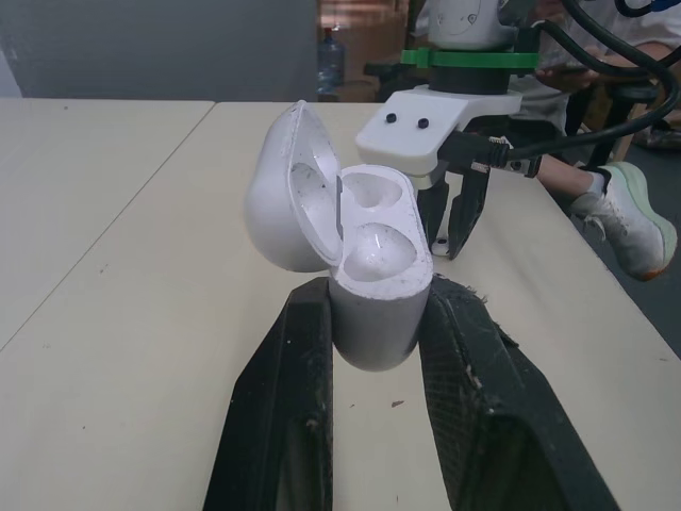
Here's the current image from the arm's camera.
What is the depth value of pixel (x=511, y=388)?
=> 2.4 inches or so.
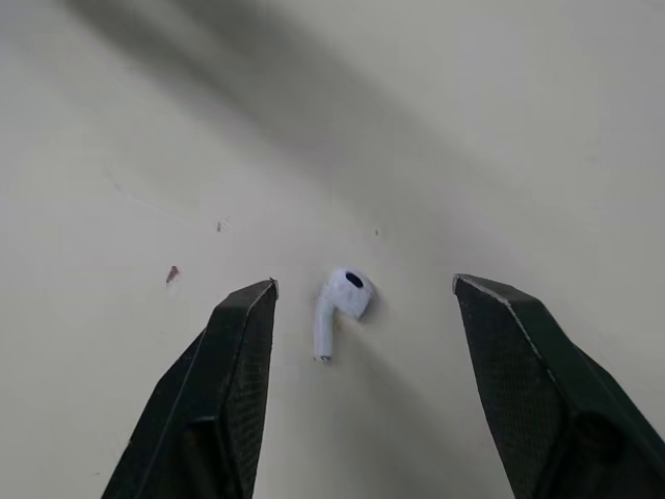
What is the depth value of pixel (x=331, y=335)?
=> 5.5 inches or so.
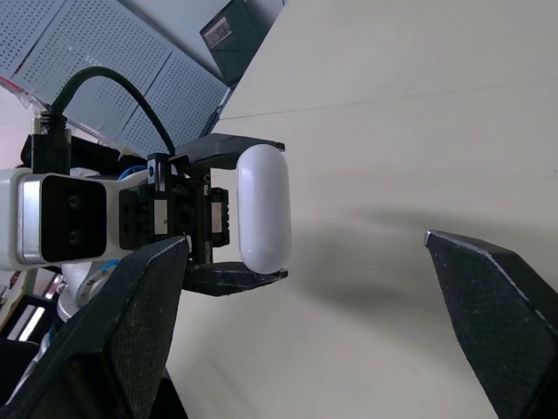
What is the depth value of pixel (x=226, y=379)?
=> 14.1 inches or so.
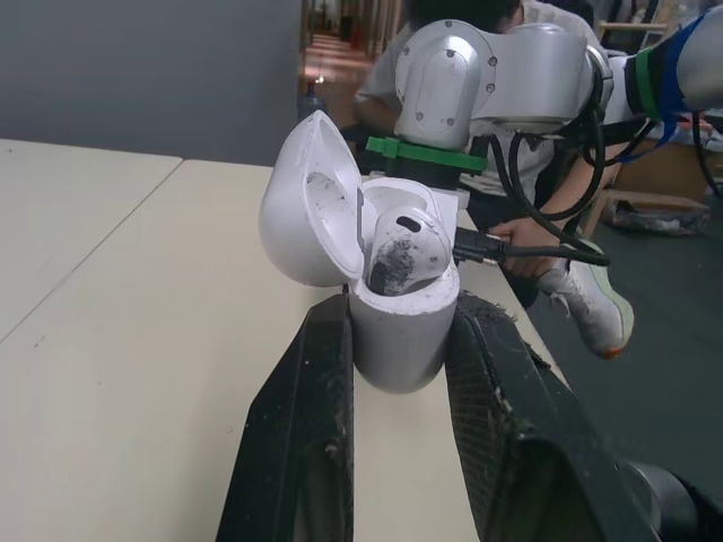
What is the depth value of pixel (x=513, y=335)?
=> 2.9 inches or so.
